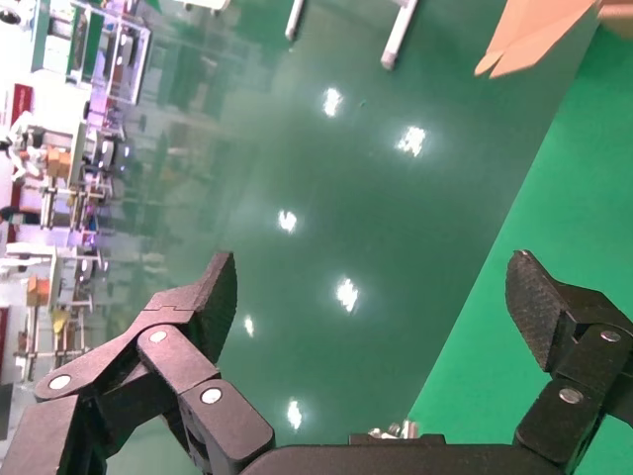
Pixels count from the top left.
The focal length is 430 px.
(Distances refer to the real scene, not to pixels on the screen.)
If I drew a straight line from the spot at (462, 339) to the spot at (215, 407), how long would it be?
36.7 cm
How far is the spot at (612, 276) from me, looking through this camera?
30.3 cm
distance camera the spot at (249, 449)
7.6 cm
At what distance from the camera does the spot at (629, 444) appear?
28.9 cm
Judging by depth only, is the spot at (462, 339) nearer to the viewer than the spot at (178, 315)? Return a boolean.
false
Estimate how far the spot at (178, 315) lies from the spot at (110, 403) in the physical scene.
2.8 cm
